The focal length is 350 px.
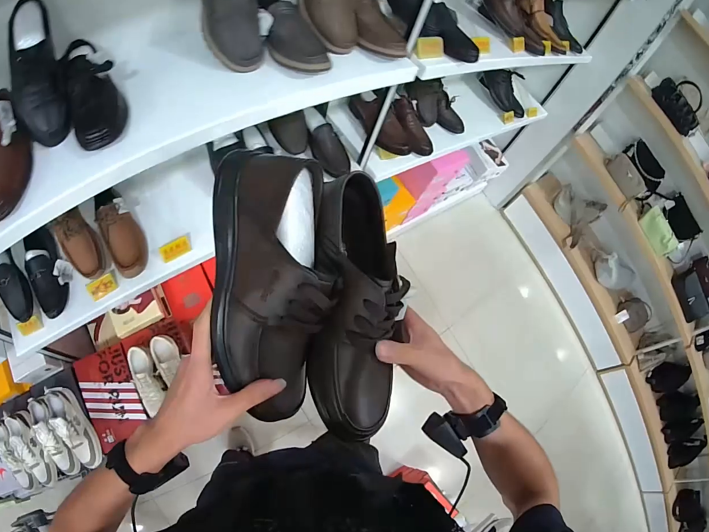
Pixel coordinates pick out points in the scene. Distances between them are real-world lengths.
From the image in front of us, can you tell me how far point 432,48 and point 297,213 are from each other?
23.29 inches

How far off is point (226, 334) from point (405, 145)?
0.857 m

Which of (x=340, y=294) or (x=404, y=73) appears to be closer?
(x=340, y=294)

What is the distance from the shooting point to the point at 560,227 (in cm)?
189.4

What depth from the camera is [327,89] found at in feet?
1.821

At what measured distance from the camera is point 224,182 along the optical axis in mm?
305

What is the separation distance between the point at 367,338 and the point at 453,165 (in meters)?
1.229

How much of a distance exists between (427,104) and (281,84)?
717 millimetres

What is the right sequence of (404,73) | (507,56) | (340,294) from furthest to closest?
(507,56) → (404,73) → (340,294)

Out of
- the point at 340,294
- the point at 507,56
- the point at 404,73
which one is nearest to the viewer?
the point at 340,294

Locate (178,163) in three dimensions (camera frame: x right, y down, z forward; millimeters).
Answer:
(-474, -283, 848)

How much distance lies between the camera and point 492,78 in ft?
4.042

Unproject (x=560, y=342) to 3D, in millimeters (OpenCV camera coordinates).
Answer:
(1294, 471, 1890)

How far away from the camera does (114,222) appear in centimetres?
67.4

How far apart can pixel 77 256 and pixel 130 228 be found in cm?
14.9

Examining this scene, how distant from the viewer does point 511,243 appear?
2044 millimetres

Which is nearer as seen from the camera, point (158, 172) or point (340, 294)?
point (340, 294)

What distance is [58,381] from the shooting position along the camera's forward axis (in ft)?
2.557

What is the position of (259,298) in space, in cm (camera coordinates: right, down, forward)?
(-8.1, 2.9, 29.6)

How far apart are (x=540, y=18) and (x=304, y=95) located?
35.79 inches

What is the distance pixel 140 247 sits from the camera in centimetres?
72.0

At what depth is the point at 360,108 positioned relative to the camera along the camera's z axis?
1.060 m
